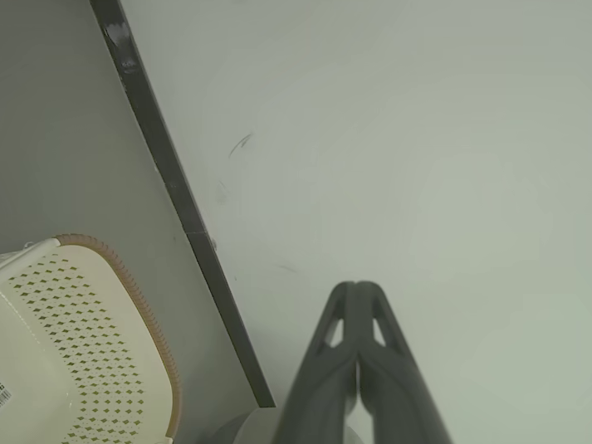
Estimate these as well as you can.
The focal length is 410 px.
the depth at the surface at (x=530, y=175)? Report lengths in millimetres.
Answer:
The depth is 592 mm.
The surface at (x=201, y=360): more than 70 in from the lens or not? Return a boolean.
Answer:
false
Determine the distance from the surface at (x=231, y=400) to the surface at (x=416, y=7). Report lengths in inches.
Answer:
Around 33.5 in.
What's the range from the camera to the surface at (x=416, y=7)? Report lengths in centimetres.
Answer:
The camera is 55.9 cm from the surface at (x=416, y=7).
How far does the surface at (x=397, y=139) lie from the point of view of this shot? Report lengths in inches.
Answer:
It's 25.6 in away.
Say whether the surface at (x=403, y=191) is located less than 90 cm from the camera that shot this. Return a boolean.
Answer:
true
